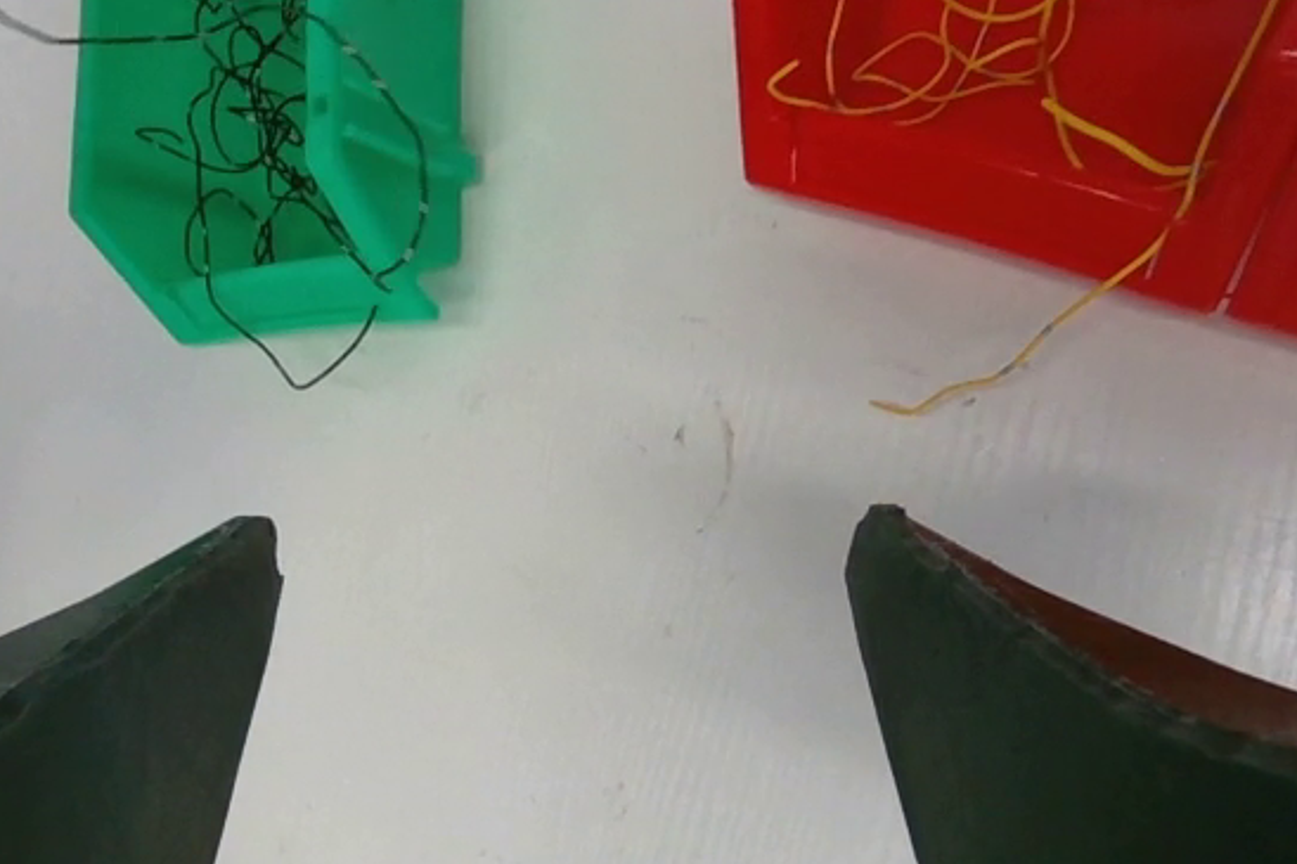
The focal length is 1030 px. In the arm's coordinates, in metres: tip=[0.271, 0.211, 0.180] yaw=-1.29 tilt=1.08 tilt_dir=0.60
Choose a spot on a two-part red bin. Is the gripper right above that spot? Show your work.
Two-part red bin: at (1291, 252)
Going straight down, the gripper lands at: (863, 526)
Offset right in the picture: about 0.101 m
Offset up in the picture: about 0.055 m
Picture right, in the arm's axes = (cos(yaw), sin(yaw)) = (cos(-1.29), sin(-1.29)) = (0.277, -0.961)
Picture up, in the arm's axes = (-sin(yaw), cos(yaw)) = (0.961, 0.277)
Move = offset right * picture right + offset up * picture up = 0.101 * (0.277, -0.961) + 0.055 * (0.961, 0.277) = (0.081, -0.082) m
Target = tip + move = (0.271, 0.211) + (0.081, -0.082) = (0.352, 0.129) m
Length of the move = sqrt(0.081^2 + (-0.082)^2) = 0.115 m
Lined up (within 0.02 m)? 0.115 >= 0.02, so no
